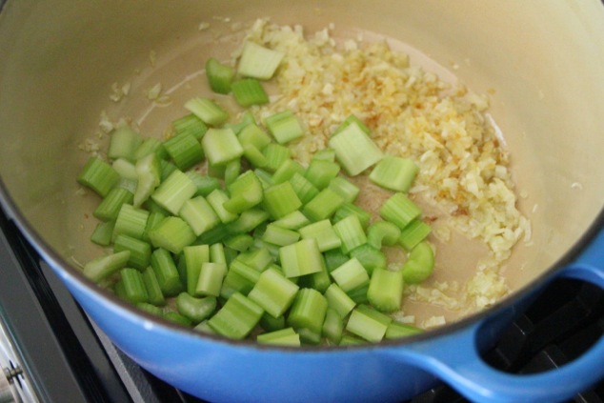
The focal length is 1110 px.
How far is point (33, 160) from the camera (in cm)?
48.4
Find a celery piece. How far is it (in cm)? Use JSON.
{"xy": [354, 150], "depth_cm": 51.7}
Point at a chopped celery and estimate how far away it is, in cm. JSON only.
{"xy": [258, 61], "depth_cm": 54.7}
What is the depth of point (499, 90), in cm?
54.5
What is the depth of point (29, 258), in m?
0.464
